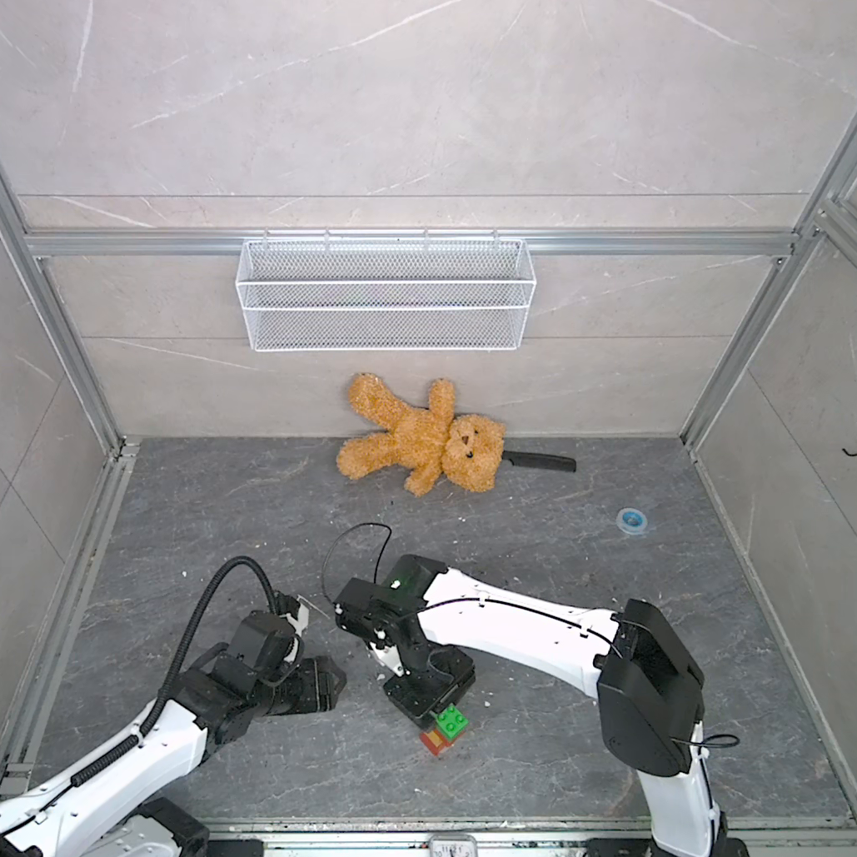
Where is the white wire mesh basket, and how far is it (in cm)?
(491, 297), 90.7 cm
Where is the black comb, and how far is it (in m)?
(565, 463), 1.199 m
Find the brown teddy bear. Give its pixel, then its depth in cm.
(435, 445), 113.6 cm
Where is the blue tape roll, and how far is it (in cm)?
(630, 520), 110.1 cm
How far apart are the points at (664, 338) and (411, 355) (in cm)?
45.7
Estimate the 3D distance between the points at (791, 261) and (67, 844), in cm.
118.3
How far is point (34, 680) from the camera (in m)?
0.965
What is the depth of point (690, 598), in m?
1.010
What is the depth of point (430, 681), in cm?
70.3
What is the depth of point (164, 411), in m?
1.221
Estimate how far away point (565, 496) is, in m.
1.142
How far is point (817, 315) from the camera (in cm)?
93.5
